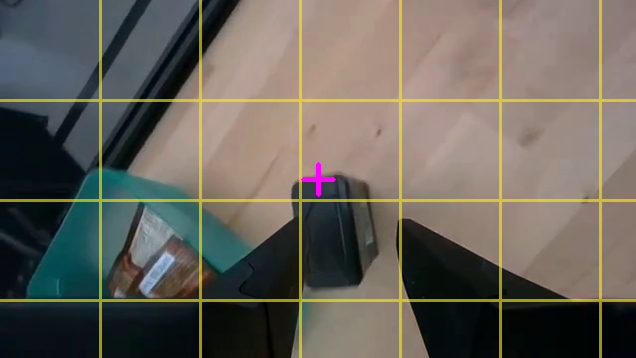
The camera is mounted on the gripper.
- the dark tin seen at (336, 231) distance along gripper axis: 0.044 metres.
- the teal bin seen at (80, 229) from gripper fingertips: 0.228 metres.
